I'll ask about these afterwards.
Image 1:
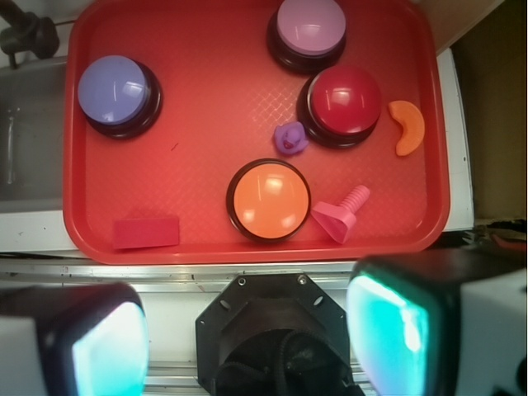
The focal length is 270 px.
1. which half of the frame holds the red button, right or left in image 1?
Right
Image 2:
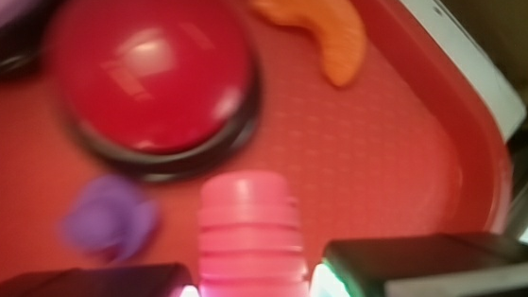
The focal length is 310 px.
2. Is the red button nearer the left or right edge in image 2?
Left
